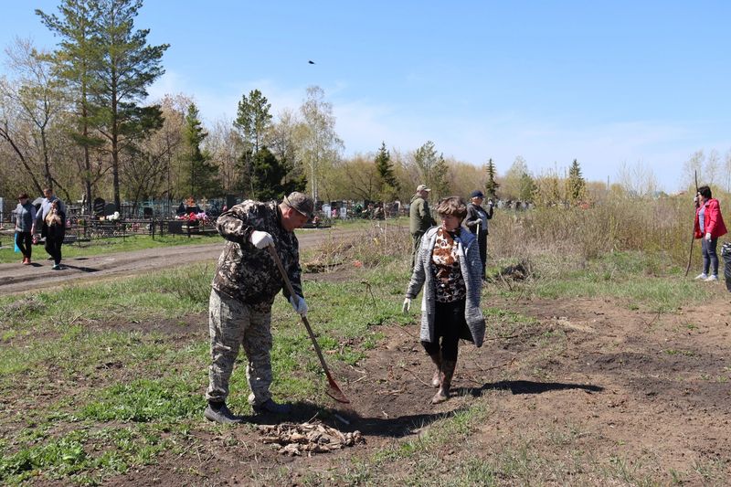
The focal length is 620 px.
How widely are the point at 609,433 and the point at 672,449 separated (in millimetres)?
441

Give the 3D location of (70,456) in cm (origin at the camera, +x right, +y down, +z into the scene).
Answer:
(-190, 137, 402)

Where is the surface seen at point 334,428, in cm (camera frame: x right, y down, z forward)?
(-24, 148, 498)

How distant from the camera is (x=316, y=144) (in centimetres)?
6031

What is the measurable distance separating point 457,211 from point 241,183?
4433cm

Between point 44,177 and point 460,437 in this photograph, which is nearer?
point 460,437

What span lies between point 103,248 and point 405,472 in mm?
18457

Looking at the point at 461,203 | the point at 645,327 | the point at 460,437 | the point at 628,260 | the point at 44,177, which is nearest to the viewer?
the point at 460,437

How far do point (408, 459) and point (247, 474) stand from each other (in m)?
1.08

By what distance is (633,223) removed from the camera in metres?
17.2

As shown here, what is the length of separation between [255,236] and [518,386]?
2933mm

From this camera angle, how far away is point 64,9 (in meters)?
31.2

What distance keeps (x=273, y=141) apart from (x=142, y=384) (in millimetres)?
50145

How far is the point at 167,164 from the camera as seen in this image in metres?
41.4

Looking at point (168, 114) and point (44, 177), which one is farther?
point (168, 114)

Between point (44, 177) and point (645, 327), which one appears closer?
point (645, 327)

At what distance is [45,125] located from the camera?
33.1 meters

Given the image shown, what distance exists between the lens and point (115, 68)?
101ft

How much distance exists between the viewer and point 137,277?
12602 millimetres

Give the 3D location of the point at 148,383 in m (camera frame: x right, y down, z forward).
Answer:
(-1.95, 1.26, 5.60)

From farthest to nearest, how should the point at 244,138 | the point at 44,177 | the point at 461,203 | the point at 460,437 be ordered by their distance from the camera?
the point at 244,138, the point at 44,177, the point at 461,203, the point at 460,437

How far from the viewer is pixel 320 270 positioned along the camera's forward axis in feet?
48.2

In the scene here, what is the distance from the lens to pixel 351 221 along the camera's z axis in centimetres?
4006
